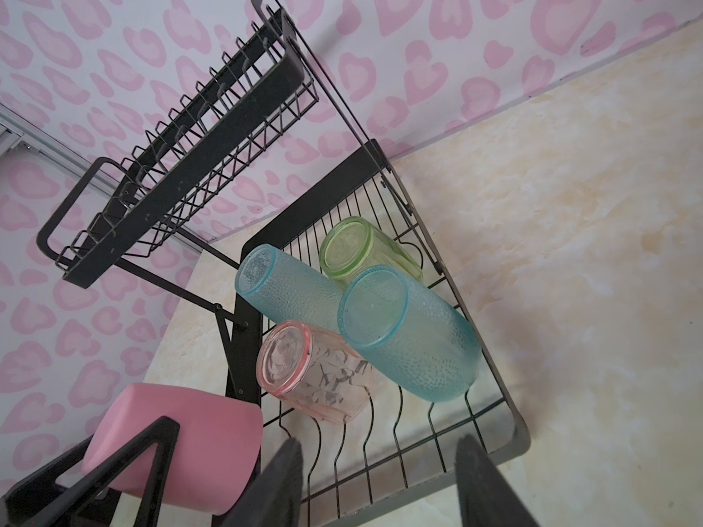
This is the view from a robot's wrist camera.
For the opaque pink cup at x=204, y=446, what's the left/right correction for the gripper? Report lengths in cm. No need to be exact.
Left 13 cm.
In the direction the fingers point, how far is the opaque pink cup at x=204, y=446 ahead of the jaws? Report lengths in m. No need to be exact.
0.09 m.
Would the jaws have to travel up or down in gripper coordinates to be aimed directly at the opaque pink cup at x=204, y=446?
Down.
